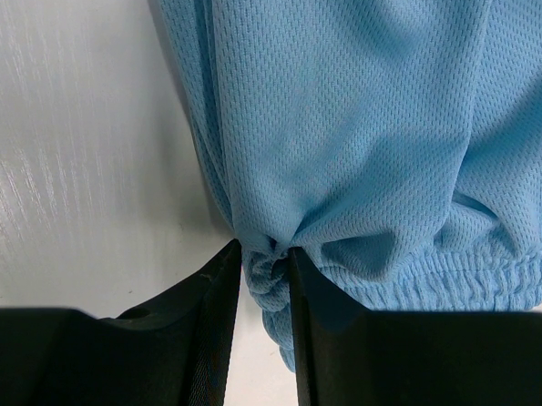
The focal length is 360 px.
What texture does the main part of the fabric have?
It has a fine, mesh-like texture of small dimples.
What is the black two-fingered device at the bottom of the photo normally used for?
It is normally used for grasping and holding objects.
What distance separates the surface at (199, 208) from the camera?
roughly 0.138 m
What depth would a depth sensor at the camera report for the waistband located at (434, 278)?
roughly 0.149 m
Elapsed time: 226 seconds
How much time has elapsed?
226 seconds have elapsed.
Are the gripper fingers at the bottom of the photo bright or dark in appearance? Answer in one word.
Dark
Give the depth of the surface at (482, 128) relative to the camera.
roughly 0.127 m
